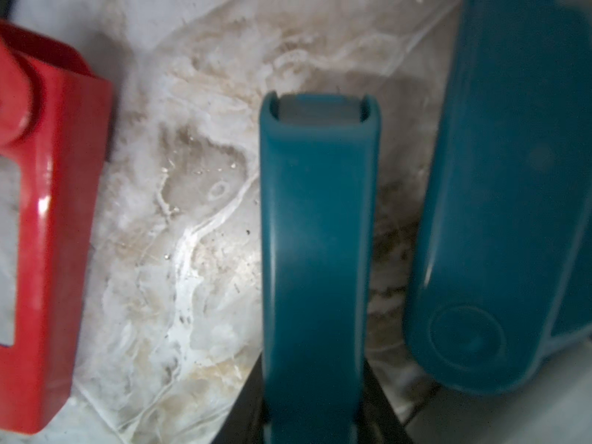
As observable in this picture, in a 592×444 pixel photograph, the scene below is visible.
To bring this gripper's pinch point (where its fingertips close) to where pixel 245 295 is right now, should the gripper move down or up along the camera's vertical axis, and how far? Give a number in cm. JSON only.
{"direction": "up", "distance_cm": 2.3}

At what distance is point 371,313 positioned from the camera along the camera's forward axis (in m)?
0.093

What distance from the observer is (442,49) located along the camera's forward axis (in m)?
0.071

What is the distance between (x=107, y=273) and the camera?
109mm

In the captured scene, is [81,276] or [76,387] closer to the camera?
[81,276]

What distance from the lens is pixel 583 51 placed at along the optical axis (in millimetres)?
43

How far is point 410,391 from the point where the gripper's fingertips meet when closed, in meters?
0.041

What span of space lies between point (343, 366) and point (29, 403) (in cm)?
13.4

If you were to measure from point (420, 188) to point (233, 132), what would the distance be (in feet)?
0.219

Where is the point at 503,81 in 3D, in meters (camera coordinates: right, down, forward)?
(0.043, -0.027, 0.049)

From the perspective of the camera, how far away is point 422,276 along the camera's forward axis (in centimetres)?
6.3

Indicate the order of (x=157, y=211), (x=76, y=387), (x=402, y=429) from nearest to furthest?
1. (x=402, y=429)
2. (x=157, y=211)
3. (x=76, y=387)

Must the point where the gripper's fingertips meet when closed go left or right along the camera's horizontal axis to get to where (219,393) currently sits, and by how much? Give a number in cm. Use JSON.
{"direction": "left", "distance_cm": 4.1}

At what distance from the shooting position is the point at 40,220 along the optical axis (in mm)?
85

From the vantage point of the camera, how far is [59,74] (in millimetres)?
71

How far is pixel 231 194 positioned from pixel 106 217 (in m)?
0.053

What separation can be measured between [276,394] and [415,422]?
0.068 m

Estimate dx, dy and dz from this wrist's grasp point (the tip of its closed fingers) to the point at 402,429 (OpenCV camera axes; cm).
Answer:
(1.9, -0.3, -3.6)

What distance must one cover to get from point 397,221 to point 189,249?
79mm

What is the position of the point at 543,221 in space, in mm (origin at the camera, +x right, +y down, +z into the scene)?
(54, 0, 50)

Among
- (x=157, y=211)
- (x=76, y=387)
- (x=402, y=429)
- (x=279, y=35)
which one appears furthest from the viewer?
(x=76, y=387)

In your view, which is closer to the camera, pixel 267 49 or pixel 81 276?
pixel 267 49

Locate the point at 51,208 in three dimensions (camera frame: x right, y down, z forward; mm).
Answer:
(-77, -4, 84)

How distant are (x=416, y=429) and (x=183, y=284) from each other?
0.346 feet

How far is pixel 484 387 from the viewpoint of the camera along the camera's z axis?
0.061 metres

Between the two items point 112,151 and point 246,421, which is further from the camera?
point 112,151

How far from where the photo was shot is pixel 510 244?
53 millimetres
